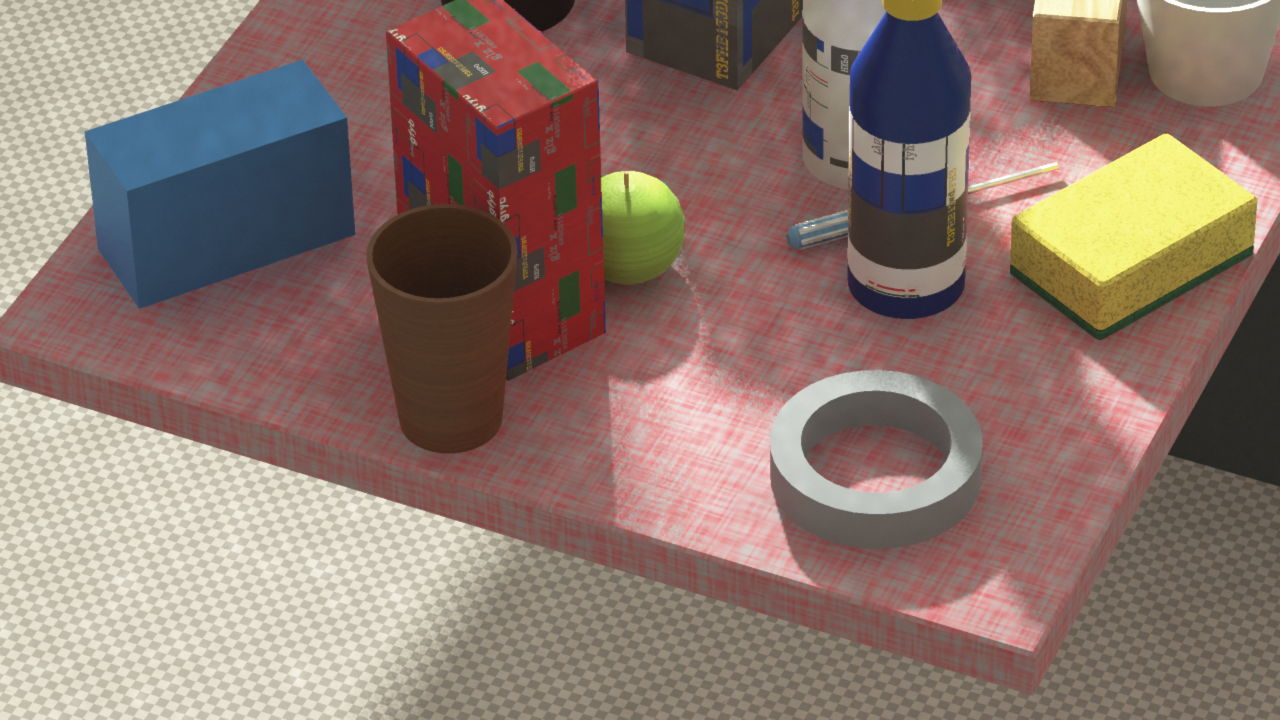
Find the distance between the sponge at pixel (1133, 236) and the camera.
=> 2.77 metres
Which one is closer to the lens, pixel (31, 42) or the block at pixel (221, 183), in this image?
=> The block at pixel (221, 183)
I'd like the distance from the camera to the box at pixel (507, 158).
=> 2.66 metres
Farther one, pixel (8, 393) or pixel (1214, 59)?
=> Pixel (8, 393)
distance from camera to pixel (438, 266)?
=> 2.71 metres
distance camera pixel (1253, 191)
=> 2.86 metres
